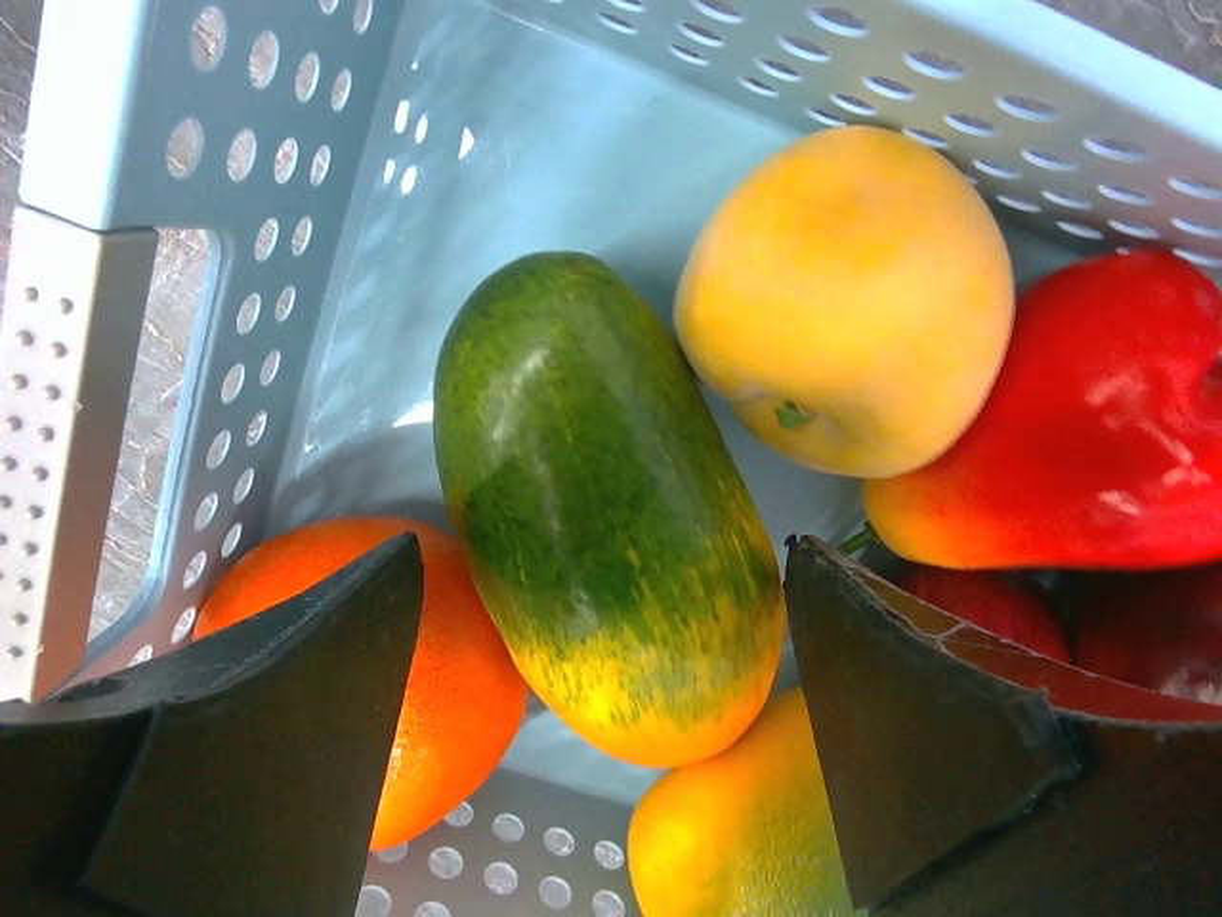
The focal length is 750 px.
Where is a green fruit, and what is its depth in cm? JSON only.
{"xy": [604, 514], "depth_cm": 13.5}
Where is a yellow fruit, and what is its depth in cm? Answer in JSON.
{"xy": [846, 297], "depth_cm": 12.5}
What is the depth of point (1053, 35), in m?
0.094
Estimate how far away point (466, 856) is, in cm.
22.2
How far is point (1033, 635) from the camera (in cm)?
16.3
